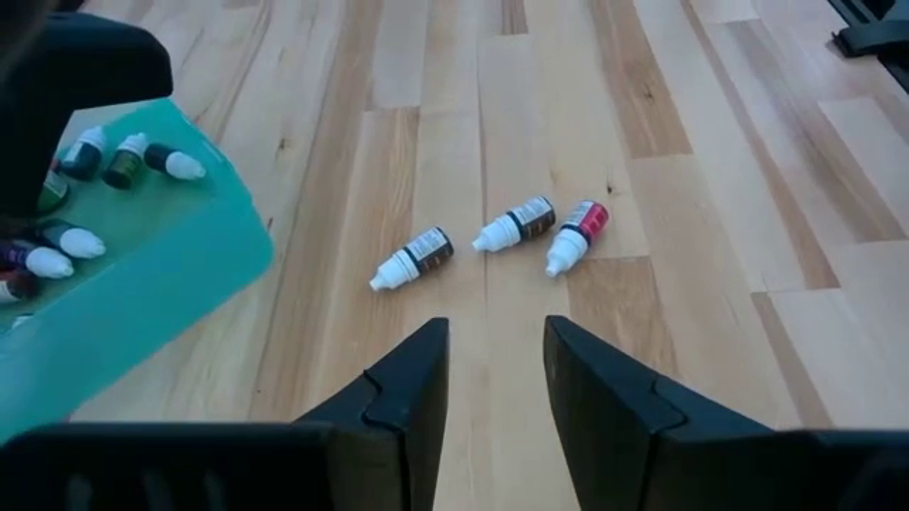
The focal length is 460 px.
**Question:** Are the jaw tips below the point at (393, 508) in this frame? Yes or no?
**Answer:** No.

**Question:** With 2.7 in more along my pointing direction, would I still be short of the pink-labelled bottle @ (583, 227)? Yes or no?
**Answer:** Yes.

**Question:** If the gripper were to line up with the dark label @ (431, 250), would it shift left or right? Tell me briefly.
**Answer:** Measured against the claw, the dark label @ (431, 250) lies left.

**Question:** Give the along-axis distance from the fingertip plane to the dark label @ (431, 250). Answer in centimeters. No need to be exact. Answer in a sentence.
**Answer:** The gripper's remaining advance to be level with the dark label @ (431, 250) is 14 cm.

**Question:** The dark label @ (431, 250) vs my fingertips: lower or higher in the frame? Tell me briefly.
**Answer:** The dark label @ (431, 250) is higher in the frame.

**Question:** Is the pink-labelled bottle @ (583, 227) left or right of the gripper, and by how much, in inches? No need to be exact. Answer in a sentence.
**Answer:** Centering the tool tip on the pink-labelled bottle @ (583, 227) calls for a sideways translation of 2 in right.

